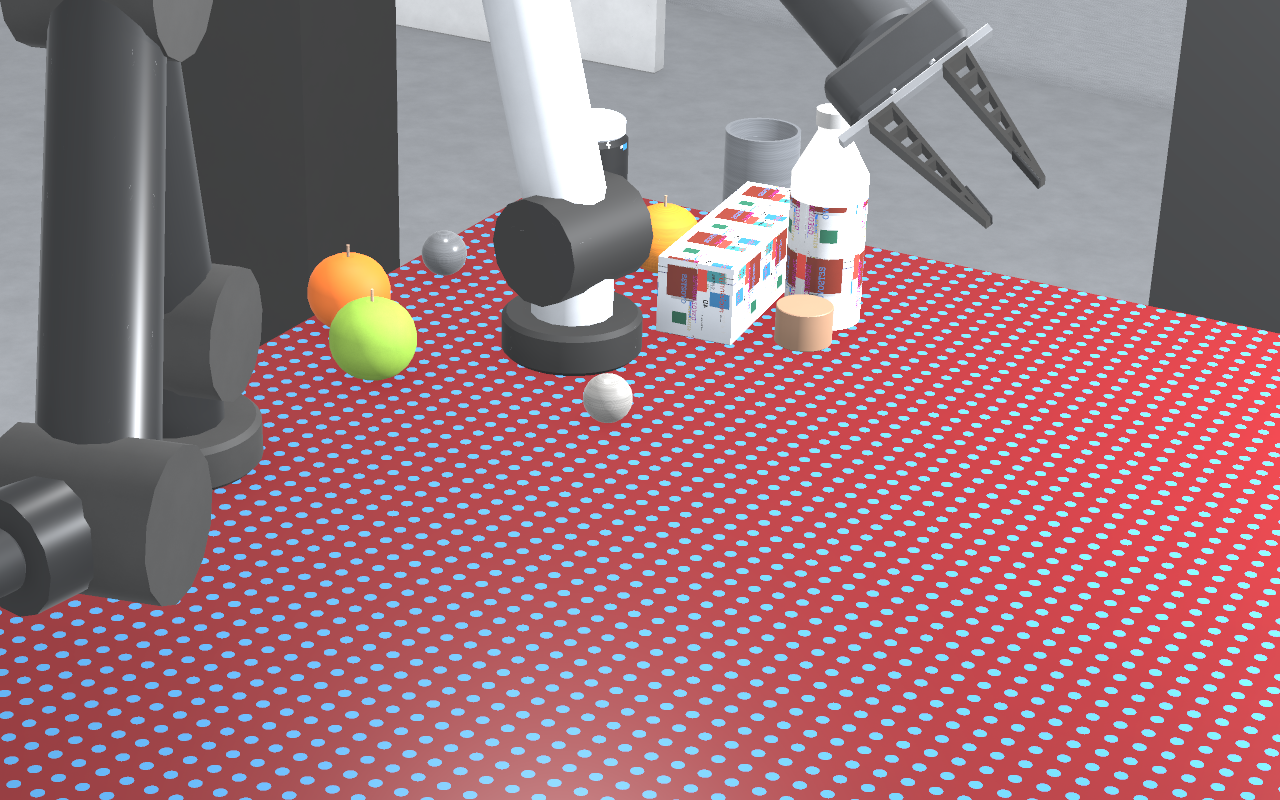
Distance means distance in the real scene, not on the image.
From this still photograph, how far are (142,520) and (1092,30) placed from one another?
370.2 centimetres

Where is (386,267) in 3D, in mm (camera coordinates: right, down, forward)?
(-381, -199, 3593)

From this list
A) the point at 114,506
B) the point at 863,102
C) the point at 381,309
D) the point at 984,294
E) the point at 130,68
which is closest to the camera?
the point at 114,506

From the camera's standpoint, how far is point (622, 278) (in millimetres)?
2122

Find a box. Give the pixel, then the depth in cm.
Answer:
[726, 267], 196.8 cm

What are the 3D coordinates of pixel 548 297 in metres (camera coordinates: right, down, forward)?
(-0.073, -0.082, 1.908)

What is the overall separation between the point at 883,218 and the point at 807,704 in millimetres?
2730

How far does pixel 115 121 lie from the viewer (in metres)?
1.491

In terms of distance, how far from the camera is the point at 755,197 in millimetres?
2121

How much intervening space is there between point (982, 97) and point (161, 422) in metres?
0.608

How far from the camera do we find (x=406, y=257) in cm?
392.9

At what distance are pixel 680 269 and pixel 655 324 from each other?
67mm

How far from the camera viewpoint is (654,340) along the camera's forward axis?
2.000m

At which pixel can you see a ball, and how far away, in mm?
(607, 398), 1829 mm

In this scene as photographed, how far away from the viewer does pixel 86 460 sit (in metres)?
1.405

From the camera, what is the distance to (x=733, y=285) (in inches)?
77.61

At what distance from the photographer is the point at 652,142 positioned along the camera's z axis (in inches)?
176.78

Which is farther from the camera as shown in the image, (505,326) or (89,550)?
(505,326)

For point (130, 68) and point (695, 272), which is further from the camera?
point (695, 272)
